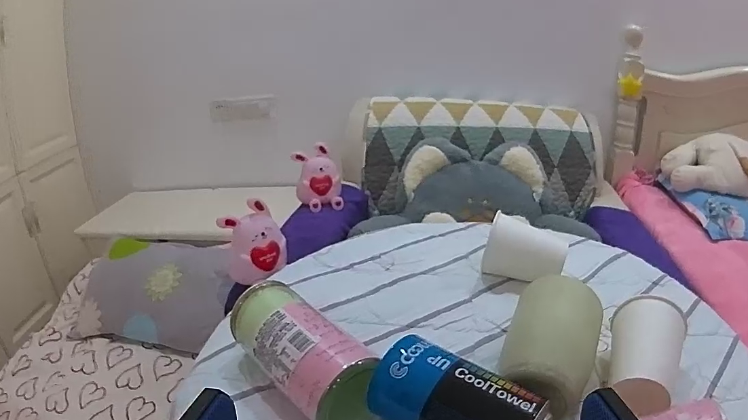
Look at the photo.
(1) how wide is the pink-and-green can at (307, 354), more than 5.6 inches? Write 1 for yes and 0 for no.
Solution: 0
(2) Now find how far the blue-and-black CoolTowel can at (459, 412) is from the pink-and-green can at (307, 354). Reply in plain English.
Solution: Roughly 4.2 inches.
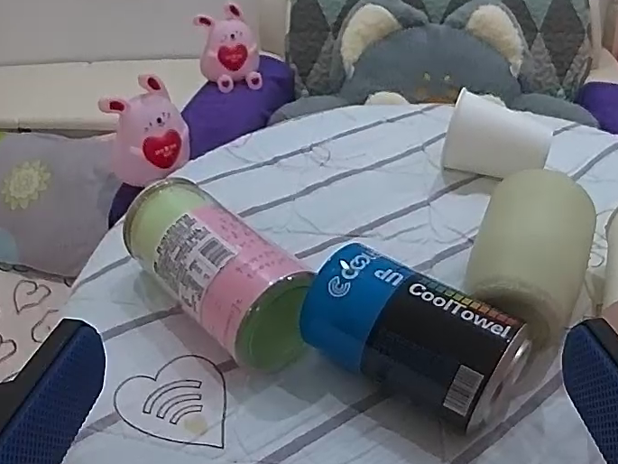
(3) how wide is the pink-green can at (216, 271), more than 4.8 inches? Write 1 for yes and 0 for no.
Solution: 0
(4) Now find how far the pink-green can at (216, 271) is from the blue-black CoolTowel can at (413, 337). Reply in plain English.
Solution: Roughly 4.3 inches.
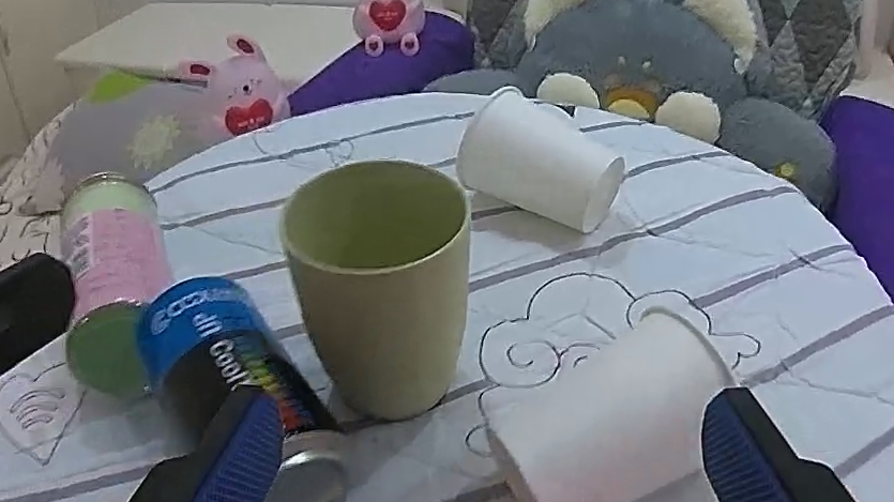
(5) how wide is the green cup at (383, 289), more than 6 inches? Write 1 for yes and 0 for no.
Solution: 0
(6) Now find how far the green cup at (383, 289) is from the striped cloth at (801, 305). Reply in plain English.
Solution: Roughly 9.6 inches.
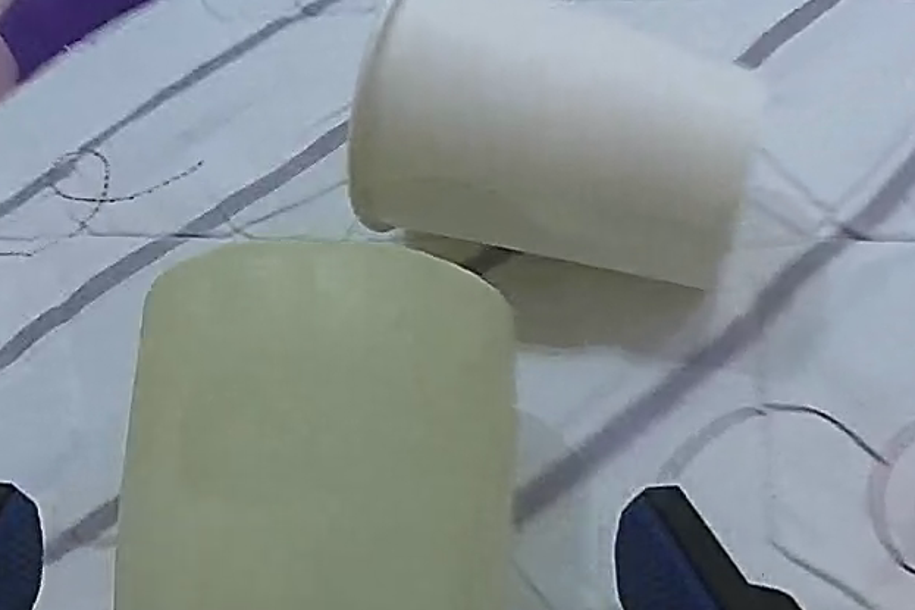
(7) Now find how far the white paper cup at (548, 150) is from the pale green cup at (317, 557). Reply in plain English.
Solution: Roughly 3.9 inches.
